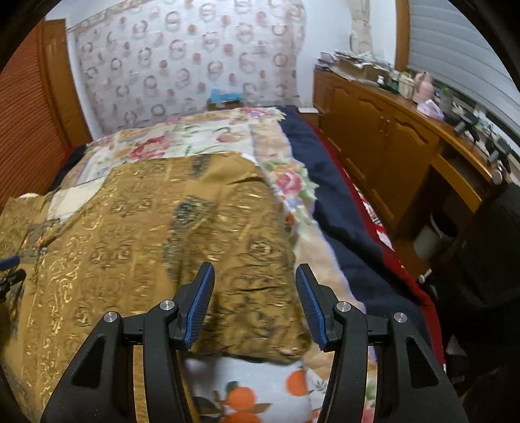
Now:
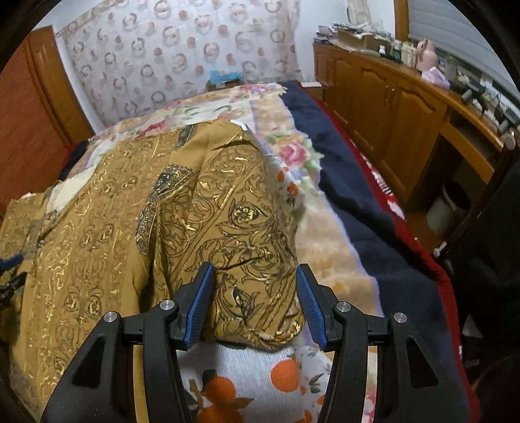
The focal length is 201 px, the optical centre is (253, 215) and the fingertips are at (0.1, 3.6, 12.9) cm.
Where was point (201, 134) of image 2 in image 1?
[217, 167]
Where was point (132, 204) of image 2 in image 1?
[150, 228]
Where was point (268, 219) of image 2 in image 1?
[282, 254]
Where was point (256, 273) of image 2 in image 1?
[274, 300]
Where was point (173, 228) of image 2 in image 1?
[198, 258]
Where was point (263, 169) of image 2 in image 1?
[273, 206]
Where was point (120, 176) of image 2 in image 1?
[132, 196]
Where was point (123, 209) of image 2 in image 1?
[140, 231]
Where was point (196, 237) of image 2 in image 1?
[219, 266]
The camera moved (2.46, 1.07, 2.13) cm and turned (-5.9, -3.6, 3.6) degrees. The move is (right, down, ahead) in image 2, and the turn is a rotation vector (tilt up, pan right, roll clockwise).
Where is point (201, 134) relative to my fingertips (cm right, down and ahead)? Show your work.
Same point in image 1: (217, 167)
Lens distortion: too large to triangulate
Depth by eye: about 19.8 cm
Right of the camera: about -5.6 cm
Down from the camera: about -8.7 cm
Offset = (right, down, depth) - fingertips = (-5.6, -8.7, 19.8) - (0.1, 3.6, 12.9) = (-5.7, -12.3, 6.9) cm
If I closed now, would that point be between the fingertips? no
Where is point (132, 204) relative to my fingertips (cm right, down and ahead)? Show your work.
Same point in image 1: (150, 228)
Lens distortion: too large to triangulate
Depth by eye: about 16.6 cm
Right of the camera: about -11.6 cm
Down from the camera: about -1.1 cm
Offset = (right, down, depth) - fingertips = (-11.6, -1.1, 16.6) - (0.1, 3.6, 12.9) = (-11.7, -4.7, 3.7) cm
If I closed now, would that point be between the fingertips? no
